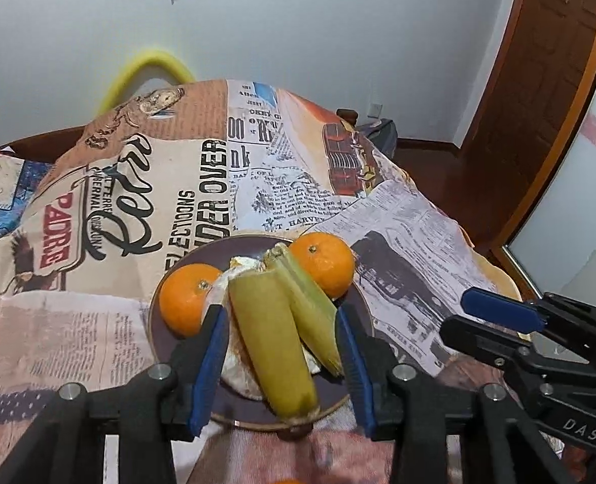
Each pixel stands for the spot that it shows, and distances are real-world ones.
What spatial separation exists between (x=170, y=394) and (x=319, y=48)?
5.329ft

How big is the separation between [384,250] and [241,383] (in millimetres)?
237

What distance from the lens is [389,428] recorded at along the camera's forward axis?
0.064 meters

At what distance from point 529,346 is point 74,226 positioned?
42.0 centimetres

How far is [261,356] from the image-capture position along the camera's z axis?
7.52 inches

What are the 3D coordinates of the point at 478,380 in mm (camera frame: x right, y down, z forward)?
(188, 143, 261)

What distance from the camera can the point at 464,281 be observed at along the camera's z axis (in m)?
0.368

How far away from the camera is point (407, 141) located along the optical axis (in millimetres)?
2013

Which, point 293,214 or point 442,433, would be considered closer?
point 442,433

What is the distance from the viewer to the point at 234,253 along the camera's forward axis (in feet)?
1.000

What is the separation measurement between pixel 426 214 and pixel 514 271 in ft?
3.704

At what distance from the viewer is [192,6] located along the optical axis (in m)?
0.984

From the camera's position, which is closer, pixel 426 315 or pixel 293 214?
pixel 426 315

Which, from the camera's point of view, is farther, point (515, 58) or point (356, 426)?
point (515, 58)

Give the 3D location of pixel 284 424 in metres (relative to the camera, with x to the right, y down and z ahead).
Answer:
(-0.008, 0.130, 0.194)

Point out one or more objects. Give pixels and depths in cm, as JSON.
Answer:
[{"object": "dark round plate", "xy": [161, 338], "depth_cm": 22.6}]

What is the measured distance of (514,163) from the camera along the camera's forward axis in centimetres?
166.9

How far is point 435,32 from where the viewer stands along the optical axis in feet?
4.673
